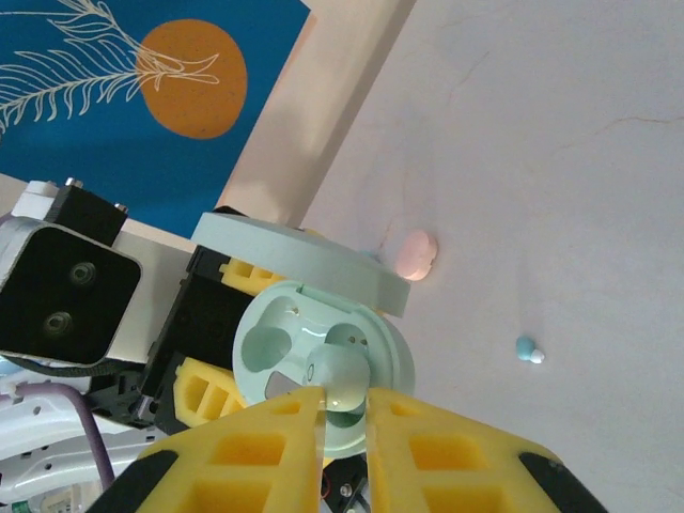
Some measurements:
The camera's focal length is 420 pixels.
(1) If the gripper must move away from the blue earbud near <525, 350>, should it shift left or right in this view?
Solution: left
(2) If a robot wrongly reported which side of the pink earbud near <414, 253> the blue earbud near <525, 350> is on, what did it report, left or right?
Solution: left
